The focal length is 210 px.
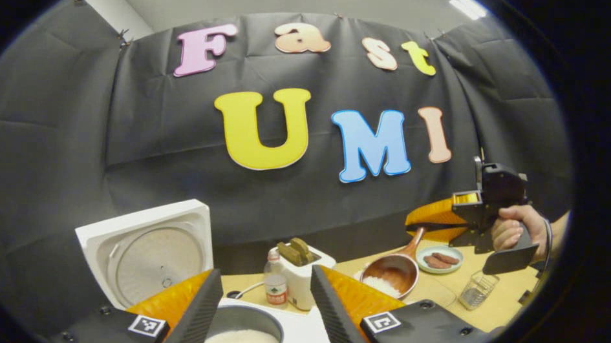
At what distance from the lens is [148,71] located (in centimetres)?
61.7

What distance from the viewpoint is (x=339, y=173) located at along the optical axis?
31.77 inches

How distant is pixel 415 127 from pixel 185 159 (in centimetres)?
102.9

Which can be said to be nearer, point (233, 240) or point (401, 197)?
point (233, 240)

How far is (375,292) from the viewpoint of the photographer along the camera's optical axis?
98 mm

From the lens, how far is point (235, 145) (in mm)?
705

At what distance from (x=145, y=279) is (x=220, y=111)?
0.665 m

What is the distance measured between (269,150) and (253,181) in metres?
0.142

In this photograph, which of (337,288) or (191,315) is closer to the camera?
(191,315)

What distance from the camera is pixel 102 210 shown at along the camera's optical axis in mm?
479

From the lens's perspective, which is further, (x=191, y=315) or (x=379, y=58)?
(x=379, y=58)

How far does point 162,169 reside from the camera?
0.640m

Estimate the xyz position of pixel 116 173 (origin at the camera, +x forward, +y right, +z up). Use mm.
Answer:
(577, -760, 4)

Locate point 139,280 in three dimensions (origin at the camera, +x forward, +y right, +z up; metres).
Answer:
(0.204, -0.255, -0.199)

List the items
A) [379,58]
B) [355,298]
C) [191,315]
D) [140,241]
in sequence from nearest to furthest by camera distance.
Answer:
[191,315]
[355,298]
[140,241]
[379,58]

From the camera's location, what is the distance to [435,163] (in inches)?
36.49

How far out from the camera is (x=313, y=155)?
0.782 metres

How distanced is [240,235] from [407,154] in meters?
0.826

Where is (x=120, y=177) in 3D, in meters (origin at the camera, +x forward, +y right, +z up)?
(0.584, -0.735, -0.018)

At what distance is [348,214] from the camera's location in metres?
0.820

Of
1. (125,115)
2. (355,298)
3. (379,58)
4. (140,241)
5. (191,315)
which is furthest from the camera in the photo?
(379,58)

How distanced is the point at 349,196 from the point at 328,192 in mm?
93

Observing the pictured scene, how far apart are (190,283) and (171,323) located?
46 millimetres
